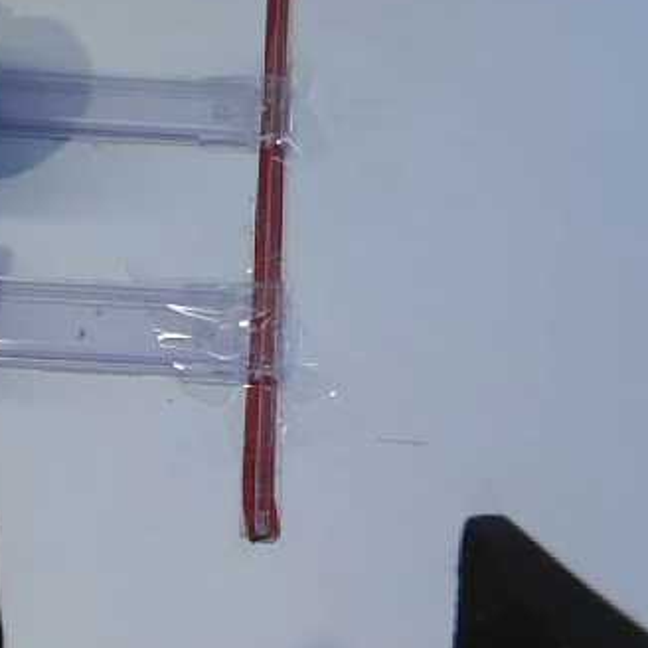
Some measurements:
Should the hand be moved left or right to match up with the long red strip at column 273, row 174?
(A) right
(B) left
(A) right
How far does the long red strip at column 273, row 174 lie from the point of view of this shot?
(A) 111.4 centimeters
(B) 66.0 centimeters
(C) 39.1 centimeters
(C) 39.1 centimeters
